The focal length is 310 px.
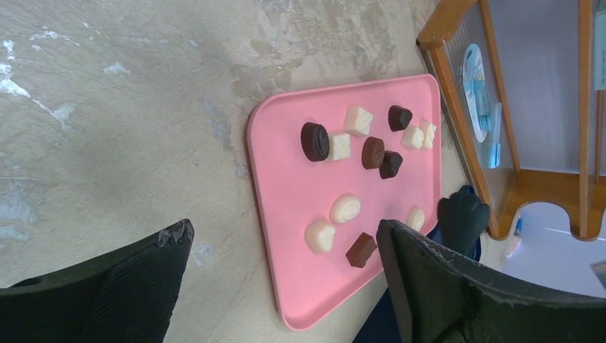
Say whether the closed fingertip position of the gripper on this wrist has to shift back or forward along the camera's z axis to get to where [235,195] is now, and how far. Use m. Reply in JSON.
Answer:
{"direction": "forward", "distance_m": 0.091}

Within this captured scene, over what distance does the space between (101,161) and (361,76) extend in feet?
0.817

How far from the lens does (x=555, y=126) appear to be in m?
0.580

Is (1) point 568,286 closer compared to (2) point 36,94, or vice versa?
(2) point 36,94

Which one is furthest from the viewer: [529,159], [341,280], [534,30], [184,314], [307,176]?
[529,159]

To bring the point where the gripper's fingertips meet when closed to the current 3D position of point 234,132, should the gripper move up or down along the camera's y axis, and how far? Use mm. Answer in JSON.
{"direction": "up", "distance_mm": 57}

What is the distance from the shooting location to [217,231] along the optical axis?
9.14 inches

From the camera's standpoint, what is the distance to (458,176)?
52.5 cm

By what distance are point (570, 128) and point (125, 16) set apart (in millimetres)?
710

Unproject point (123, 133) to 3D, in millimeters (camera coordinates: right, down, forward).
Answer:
(-110, -25, 183)

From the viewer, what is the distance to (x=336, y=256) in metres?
0.327

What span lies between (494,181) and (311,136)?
1.619 ft

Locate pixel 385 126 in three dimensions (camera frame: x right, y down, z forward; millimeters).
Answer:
(91, -56, 359)

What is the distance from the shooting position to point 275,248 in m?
0.269

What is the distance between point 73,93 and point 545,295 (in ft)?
0.702

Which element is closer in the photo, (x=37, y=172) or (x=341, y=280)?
(x=37, y=172)

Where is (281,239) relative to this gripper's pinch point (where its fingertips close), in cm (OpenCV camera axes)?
(-1.5, 3.2, 12.5)

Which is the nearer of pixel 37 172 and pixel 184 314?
pixel 37 172

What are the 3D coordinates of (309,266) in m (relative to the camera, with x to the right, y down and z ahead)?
(0.001, 0.090, 0.301)

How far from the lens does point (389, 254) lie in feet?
0.481

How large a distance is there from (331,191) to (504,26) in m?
0.431

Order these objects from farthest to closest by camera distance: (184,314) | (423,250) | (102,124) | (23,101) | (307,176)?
(307,176) → (184,314) → (102,124) → (23,101) → (423,250)

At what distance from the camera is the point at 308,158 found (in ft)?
0.930

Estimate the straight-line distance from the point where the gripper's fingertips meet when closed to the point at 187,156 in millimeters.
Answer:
104

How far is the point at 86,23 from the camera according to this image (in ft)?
0.540

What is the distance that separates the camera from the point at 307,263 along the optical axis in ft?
0.978

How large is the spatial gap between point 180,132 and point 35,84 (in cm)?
7.5
